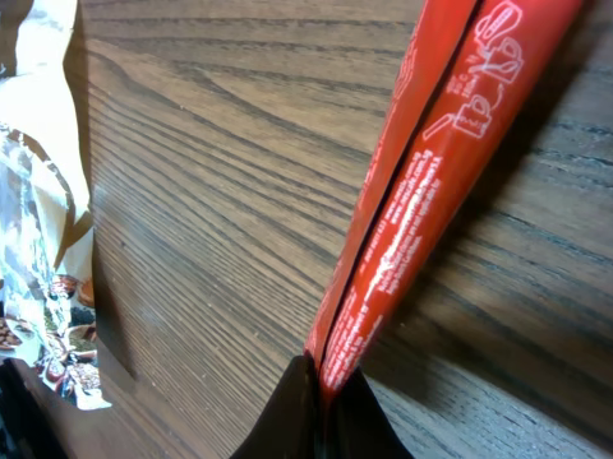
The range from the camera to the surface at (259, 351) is 149 millimetres.
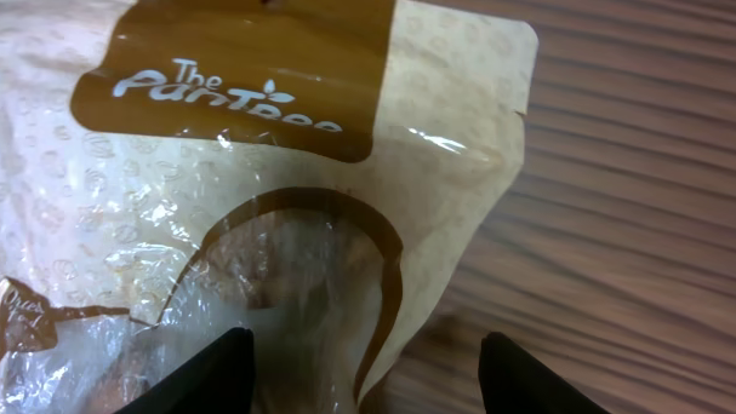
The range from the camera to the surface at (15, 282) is 111 millimetres.
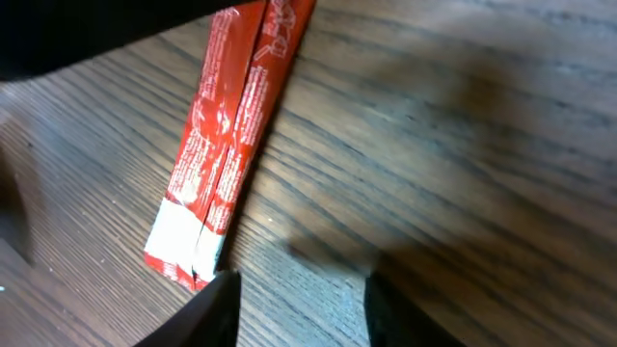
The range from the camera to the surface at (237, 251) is 119 millimetres.
